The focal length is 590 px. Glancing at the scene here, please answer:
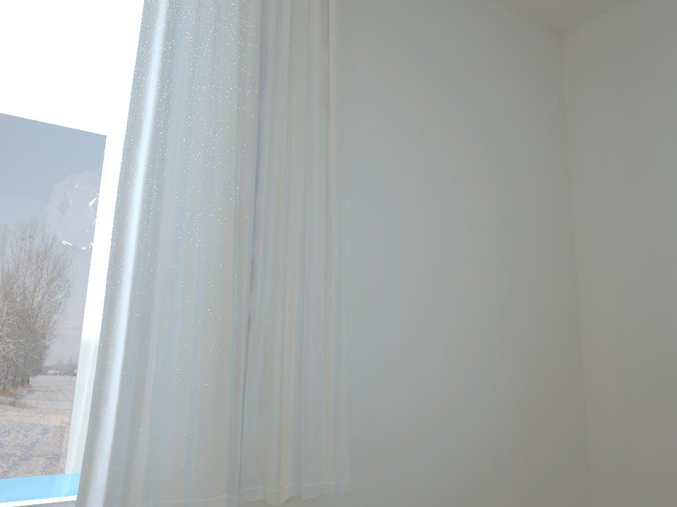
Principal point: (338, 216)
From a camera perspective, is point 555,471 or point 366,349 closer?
point 366,349

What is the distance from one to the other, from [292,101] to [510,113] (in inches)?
47.9

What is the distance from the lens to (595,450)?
8.47 feet

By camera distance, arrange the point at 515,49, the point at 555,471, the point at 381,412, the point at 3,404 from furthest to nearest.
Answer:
the point at 515,49 → the point at 555,471 → the point at 381,412 → the point at 3,404

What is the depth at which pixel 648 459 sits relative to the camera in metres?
2.39

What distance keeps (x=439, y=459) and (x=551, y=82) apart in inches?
75.0

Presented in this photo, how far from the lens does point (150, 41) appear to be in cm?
177

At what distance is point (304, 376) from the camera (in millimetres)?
1807

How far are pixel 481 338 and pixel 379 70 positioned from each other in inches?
45.2

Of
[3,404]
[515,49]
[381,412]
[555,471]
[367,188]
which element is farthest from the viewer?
[515,49]

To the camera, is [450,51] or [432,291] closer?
[432,291]

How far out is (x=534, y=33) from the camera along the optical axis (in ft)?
9.68

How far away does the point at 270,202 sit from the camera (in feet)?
6.07

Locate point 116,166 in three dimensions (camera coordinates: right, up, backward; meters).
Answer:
(-0.67, 0.15, -1.77)

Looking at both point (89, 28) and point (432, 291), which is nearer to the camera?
point (89, 28)

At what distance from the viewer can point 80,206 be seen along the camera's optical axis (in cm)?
169

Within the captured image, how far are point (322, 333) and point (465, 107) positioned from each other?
125 centimetres

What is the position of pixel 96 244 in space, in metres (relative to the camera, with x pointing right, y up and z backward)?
(-0.70, -0.08, -1.70)

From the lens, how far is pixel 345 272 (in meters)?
2.05

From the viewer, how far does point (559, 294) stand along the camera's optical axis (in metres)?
2.69

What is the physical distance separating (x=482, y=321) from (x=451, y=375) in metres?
0.28

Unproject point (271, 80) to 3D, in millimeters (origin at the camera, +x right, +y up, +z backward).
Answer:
(-221, 449, -1925)

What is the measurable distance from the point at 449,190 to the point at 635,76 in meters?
1.09
